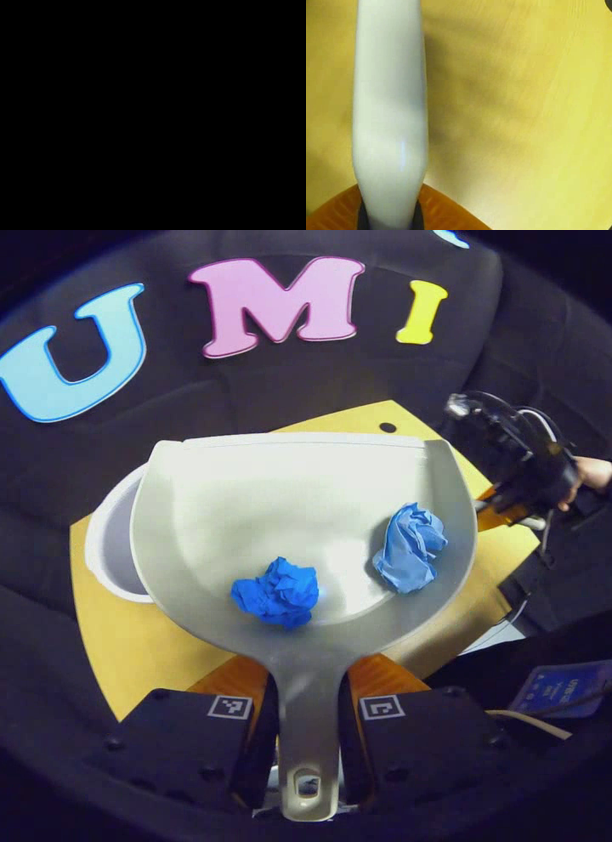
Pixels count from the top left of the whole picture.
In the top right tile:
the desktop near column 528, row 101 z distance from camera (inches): 9
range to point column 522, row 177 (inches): 9
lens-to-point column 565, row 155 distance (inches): 9
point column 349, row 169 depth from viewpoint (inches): 9
